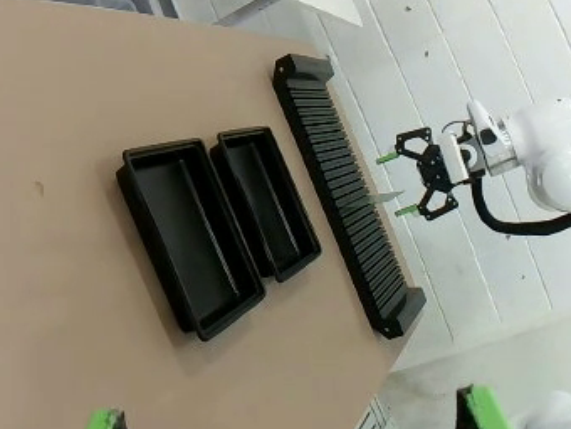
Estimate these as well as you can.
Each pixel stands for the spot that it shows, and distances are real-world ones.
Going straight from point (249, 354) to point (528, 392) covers 1673 mm.
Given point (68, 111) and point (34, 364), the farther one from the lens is point (68, 111).
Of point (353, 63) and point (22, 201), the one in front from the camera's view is point (22, 201).
